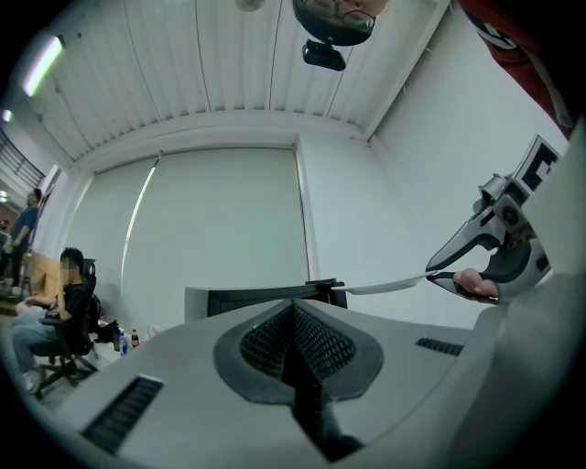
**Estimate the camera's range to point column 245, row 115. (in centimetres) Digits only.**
141.2

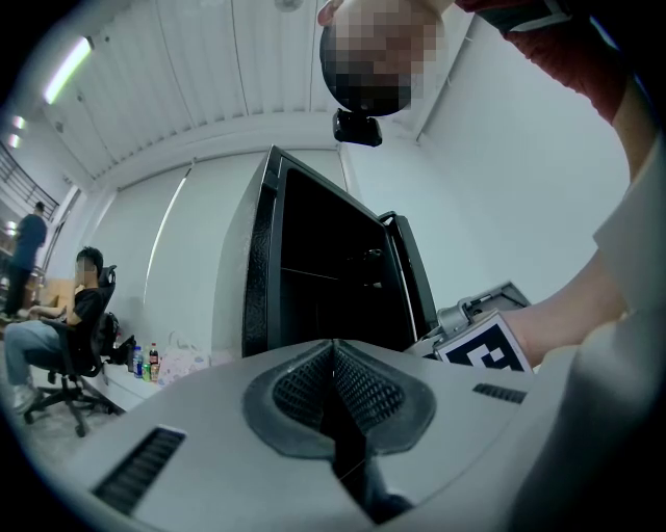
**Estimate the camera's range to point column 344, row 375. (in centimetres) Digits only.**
8.5

